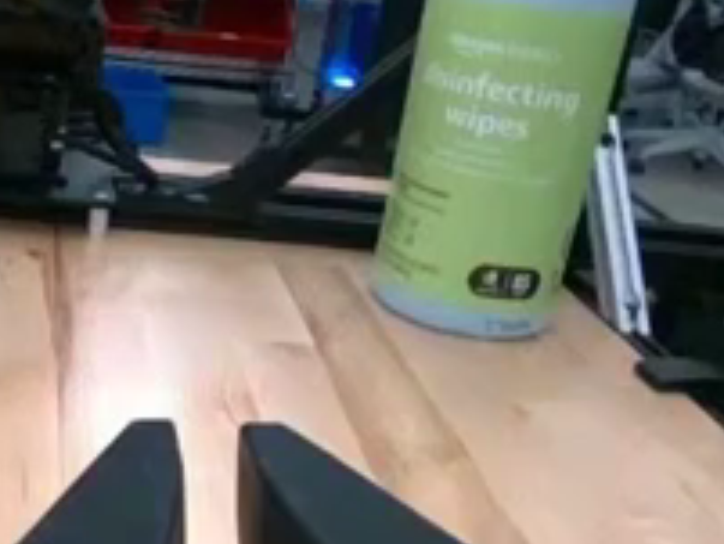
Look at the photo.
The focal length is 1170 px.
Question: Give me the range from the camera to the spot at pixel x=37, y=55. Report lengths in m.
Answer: 0.704 m

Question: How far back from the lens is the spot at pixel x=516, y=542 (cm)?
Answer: 48.4 cm

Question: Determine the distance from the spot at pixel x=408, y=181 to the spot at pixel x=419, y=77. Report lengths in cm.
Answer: 5.8 cm

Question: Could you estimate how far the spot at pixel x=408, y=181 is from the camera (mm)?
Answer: 681 mm

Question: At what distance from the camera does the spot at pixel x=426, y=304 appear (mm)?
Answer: 684 mm

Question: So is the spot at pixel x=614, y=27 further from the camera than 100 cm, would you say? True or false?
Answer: false

